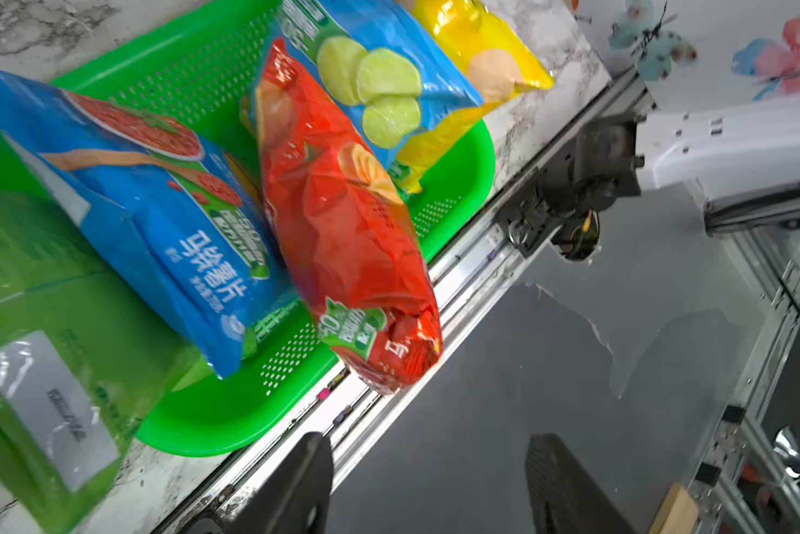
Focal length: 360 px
Q: To back away from the bright green basket at <184, 71>, should the gripper move toward the right or left side of the image?
A: right
Q: Is a small rightward camera yaw a good way to centre the bright green basket at <184, 71>?
A: no
